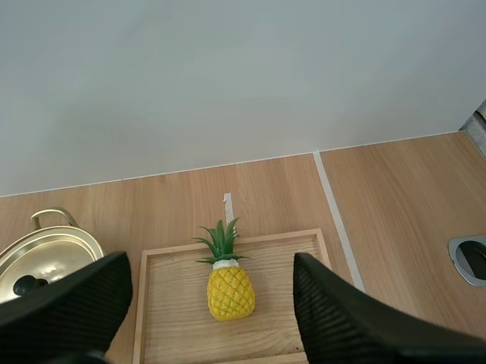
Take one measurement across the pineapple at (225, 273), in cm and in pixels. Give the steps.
Real size ≈ 11.6 cm
Edge pixels: (215, 229), (235, 318)
Size in pixels = √((235 - 215)² + (318 - 229)²) = 91 px
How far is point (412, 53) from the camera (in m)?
0.355
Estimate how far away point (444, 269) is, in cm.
39.6
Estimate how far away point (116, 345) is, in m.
0.382
